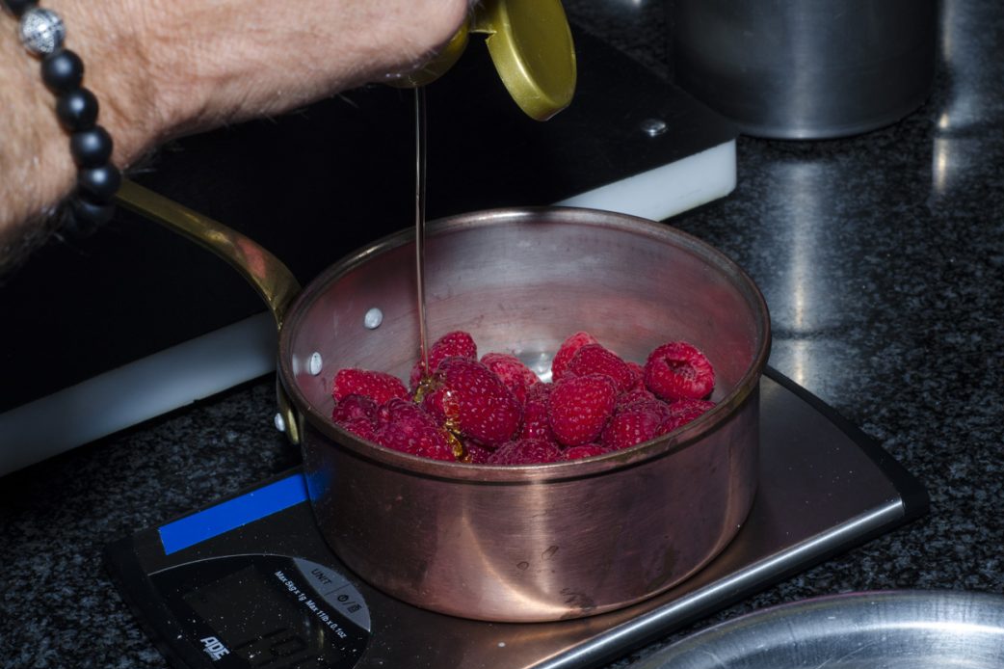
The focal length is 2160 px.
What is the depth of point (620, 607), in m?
0.59
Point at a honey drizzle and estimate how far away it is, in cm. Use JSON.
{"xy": [419, 222], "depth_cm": 63.7}
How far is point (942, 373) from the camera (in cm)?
68.9
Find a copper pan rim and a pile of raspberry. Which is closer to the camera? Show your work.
Copper pan rim: pixel (544, 468), depth ≈ 54.6 cm
Pile of raspberry: pixel (525, 402), depth ≈ 65.4 cm
Compare the depths: 54.6 < 65.4
Closer to the camera: copper pan rim
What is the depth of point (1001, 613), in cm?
56.1
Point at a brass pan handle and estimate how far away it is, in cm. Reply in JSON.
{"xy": [229, 252], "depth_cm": 61.4}
